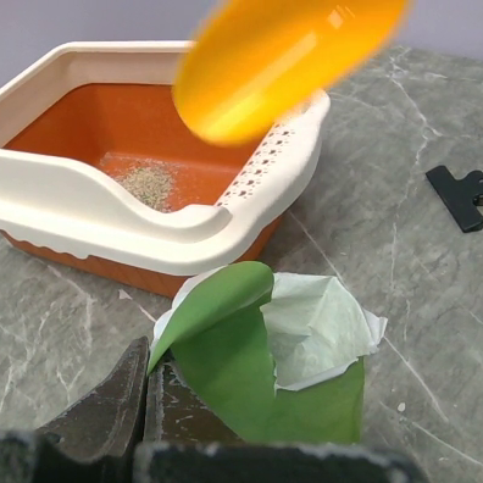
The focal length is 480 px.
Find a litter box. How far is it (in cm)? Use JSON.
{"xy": [40, 157], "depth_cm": 42.7}
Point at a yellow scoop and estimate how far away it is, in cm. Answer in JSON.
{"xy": [260, 57], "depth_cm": 22.9}
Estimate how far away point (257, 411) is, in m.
0.175
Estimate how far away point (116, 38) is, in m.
0.692
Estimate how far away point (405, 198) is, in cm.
52.1
